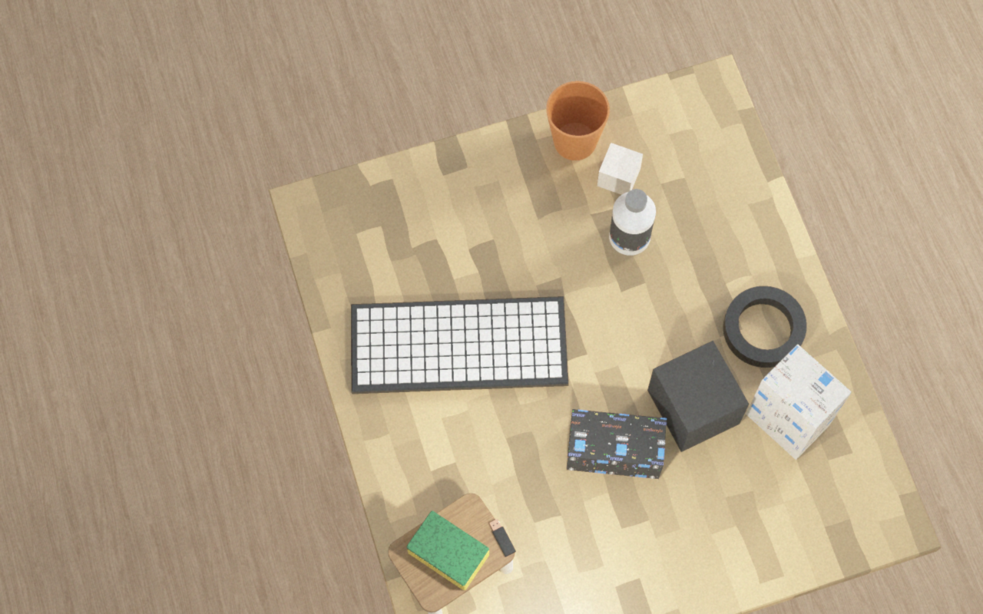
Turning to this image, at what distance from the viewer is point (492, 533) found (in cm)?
205.9

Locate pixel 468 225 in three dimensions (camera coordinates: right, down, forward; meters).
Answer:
(-0.033, -0.118, 2.305)

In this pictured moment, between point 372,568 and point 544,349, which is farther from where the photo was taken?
point 372,568

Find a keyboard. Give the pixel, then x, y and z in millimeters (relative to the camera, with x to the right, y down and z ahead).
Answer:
(458, 344), at (-46, 53, 2223)

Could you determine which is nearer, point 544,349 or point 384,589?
point 544,349

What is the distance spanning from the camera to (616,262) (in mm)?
2283

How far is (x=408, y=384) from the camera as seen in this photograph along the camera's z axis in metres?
2.207

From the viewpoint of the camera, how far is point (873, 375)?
3.094m

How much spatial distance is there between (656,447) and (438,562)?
0.332 m

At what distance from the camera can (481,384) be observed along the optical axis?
2206 millimetres

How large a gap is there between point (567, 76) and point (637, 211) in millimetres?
1206

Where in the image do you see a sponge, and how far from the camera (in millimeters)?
(448, 550), 2015 millimeters

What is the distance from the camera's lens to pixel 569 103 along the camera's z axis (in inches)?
91.06

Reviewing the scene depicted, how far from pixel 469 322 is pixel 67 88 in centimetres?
147.2

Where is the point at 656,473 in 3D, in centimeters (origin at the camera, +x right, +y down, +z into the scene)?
(22.2, 22.3, 214.2)

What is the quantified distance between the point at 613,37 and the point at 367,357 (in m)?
1.377

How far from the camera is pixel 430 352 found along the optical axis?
2220 millimetres

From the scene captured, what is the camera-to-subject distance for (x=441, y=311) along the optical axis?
2.241 metres

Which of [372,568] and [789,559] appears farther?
[372,568]
